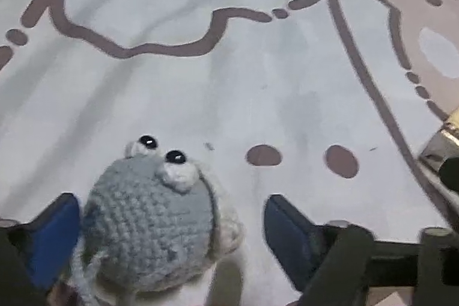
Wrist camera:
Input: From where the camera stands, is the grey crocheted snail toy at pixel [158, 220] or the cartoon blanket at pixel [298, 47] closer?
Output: The grey crocheted snail toy is nearer.
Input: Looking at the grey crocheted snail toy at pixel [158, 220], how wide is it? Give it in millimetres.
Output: It's about 58 millimetres across.
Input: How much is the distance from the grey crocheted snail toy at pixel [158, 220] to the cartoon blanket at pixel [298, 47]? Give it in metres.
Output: Estimated: 0.195 metres.
